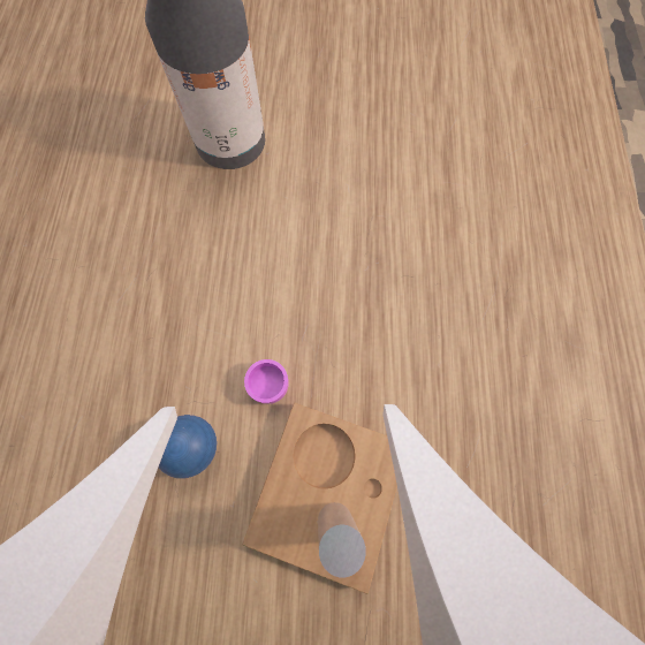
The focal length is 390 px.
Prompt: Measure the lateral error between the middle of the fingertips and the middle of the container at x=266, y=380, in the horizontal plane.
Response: 3.9 centimeters

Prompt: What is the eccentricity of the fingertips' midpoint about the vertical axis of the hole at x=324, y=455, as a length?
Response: 2.5 centimeters

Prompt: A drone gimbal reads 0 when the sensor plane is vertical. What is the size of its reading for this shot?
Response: 73 deg

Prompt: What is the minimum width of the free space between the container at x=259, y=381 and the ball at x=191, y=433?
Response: 3.2 centimeters

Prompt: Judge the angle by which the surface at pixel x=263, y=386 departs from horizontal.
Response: 0 deg

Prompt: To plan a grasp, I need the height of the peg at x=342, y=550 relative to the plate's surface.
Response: 6.7 centimeters

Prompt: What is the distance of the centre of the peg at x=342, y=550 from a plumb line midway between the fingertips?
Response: 6.3 centimeters

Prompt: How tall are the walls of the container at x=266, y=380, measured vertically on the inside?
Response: 1.2 centimeters

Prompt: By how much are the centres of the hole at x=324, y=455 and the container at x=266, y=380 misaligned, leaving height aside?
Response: 6.4 centimeters

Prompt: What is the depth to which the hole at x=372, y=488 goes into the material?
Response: 0.4 centimeters

